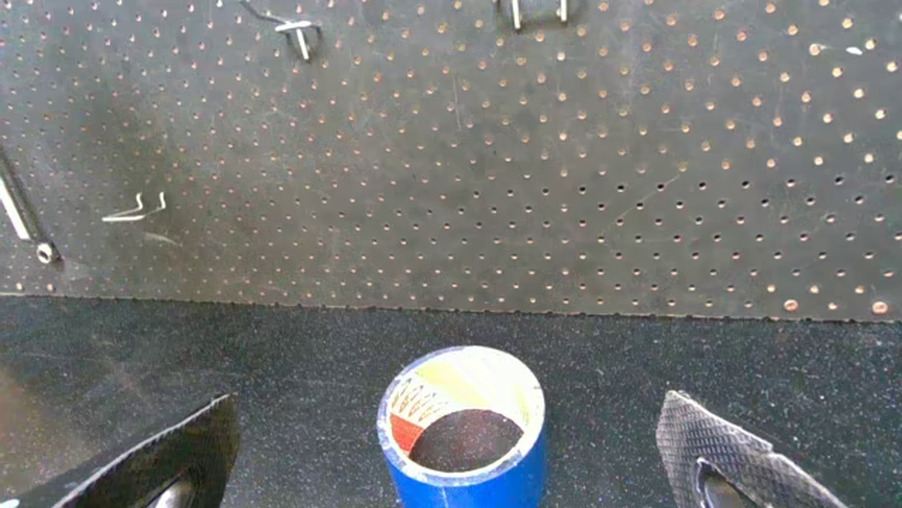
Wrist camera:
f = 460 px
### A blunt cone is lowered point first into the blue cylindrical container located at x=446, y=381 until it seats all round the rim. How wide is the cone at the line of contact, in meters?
0.080m

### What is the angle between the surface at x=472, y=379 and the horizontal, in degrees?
85°

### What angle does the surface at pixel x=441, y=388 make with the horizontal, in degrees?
87°

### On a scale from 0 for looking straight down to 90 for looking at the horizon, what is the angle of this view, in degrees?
62°

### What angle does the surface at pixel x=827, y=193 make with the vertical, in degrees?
5°

